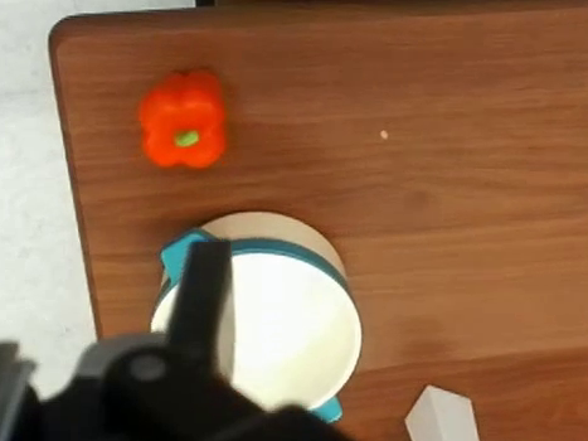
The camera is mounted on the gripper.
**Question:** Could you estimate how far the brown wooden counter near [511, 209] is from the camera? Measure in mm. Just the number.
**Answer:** 606

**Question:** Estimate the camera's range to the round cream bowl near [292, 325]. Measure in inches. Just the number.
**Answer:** 22.9

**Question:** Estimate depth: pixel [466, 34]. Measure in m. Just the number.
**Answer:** 0.535

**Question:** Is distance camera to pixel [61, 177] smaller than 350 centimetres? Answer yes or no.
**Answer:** yes

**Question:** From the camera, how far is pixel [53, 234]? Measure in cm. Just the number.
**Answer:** 148.2

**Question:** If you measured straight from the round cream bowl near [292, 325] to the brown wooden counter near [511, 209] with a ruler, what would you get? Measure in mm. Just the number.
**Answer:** 164

